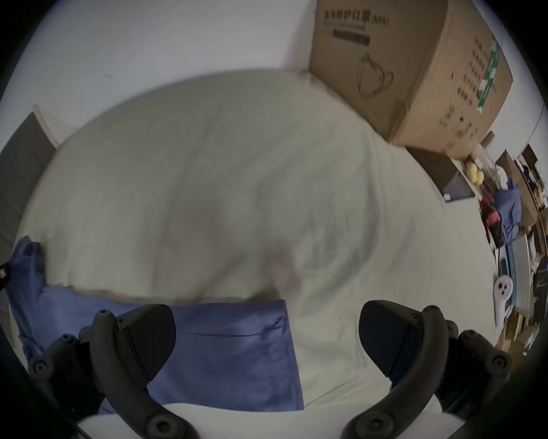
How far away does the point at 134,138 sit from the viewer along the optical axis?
0.831 ft

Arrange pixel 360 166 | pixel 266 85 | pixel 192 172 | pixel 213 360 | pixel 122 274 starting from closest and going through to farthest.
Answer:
pixel 213 360
pixel 122 274
pixel 192 172
pixel 360 166
pixel 266 85

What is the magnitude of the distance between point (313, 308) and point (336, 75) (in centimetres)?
61.1

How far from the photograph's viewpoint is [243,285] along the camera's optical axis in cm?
14.9

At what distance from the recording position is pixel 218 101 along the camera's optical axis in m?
0.32

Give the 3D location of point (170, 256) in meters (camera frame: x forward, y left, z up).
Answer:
(0.154, 0.106, -0.038)

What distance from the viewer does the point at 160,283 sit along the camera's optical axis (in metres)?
0.14

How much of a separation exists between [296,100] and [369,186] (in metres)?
0.27

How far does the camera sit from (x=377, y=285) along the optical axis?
15.5 cm

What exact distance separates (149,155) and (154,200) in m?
0.11

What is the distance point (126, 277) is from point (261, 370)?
6.55 inches

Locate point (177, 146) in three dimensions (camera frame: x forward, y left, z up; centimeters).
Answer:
(23.5, 15.6, 11.9)

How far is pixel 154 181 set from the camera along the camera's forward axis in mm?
200

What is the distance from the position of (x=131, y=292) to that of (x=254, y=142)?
256 millimetres

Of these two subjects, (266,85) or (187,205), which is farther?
(266,85)

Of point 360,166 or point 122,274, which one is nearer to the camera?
point 122,274

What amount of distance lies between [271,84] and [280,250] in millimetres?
465

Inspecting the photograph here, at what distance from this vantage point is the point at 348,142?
26.7cm

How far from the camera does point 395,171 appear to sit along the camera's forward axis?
9.67 inches

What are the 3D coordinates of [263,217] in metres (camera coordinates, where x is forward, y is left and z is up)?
(0.183, 0.011, 0.002)

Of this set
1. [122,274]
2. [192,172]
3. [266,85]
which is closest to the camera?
[122,274]

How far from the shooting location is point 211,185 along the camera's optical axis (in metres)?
0.20
